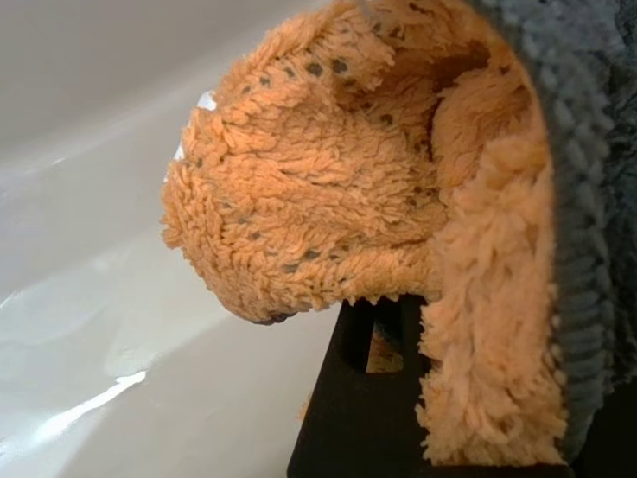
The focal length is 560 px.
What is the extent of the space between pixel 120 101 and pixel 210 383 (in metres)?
0.179

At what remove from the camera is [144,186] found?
35.9 centimetres

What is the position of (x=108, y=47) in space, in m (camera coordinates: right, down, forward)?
(-0.120, -0.112, 0.350)

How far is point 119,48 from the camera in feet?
1.151

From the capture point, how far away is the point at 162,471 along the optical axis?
33.6cm

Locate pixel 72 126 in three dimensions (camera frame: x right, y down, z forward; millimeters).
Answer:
(-146, -68, 366)

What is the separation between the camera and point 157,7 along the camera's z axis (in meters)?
0.343

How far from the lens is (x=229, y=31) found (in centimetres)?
35.3

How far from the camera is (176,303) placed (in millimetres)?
350

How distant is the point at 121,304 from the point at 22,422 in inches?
3.23

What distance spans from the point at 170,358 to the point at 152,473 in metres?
0.064

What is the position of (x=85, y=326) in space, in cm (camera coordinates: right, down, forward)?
(-13.3, 5.1, 35.6)

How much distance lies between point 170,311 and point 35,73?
0.157 m

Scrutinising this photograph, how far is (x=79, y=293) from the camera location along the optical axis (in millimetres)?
358

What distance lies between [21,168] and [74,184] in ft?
0.106

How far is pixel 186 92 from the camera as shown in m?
0.361

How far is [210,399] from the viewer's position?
1.118ft

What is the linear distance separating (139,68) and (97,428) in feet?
0.697
